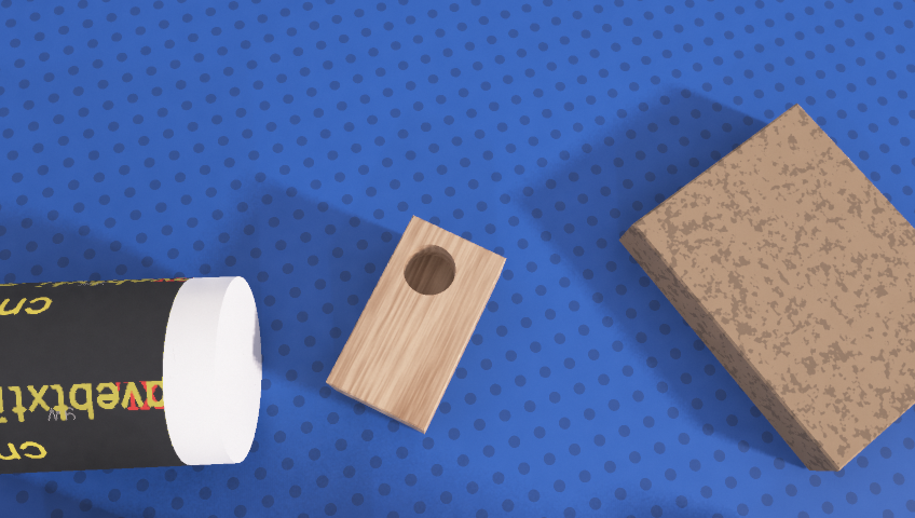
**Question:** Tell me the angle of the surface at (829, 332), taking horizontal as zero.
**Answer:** 0 degrees

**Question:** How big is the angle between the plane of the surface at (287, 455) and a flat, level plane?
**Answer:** 0 degrees

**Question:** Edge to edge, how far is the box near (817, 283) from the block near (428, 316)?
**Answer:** 0.052 metres

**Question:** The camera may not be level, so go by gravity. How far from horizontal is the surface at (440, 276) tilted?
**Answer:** 0 degrees

